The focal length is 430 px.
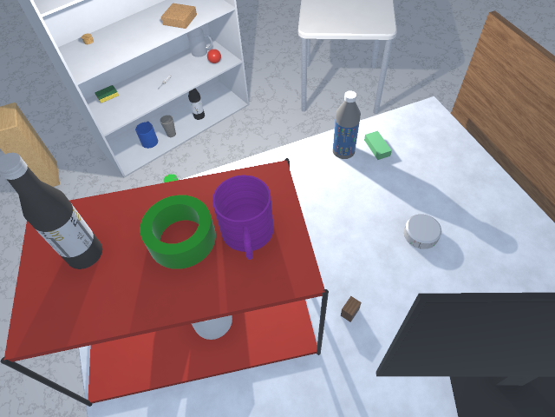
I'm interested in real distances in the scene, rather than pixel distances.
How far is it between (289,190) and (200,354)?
412 millimetres

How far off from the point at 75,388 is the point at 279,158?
3.606 ft

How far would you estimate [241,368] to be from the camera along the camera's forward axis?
0.894m

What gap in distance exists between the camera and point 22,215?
6.439ft

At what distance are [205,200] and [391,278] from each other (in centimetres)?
49.7

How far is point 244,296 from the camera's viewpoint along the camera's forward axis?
0.661m

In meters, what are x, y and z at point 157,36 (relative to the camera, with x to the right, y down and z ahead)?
(-0.497, -0.709, 1.769)

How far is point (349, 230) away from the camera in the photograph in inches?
42.86

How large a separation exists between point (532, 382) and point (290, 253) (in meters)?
0.580

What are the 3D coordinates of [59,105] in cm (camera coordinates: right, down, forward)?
(-122.2, -57.6, 239.6)

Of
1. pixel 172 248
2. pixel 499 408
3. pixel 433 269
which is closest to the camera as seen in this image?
pixel 172 248

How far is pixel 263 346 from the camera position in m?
0.916

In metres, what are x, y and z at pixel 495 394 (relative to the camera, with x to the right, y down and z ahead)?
(0.431, 0.367, 0.844)

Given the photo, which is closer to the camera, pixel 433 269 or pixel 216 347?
pixel 216 347

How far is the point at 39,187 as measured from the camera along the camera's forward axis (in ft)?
1.866

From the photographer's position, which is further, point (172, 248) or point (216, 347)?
point (216, 347)

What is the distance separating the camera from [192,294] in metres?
0.667

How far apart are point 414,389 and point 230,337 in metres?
0.394

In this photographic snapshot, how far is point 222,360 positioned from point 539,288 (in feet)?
2.403

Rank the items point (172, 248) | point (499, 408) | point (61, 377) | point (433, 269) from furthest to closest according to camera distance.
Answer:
point (61, 377), point (433, 269), point (499, 408), point (172, 248)

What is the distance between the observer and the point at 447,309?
51.2 cm

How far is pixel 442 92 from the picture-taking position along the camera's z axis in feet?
7.609

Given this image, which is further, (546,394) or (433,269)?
(433,269)
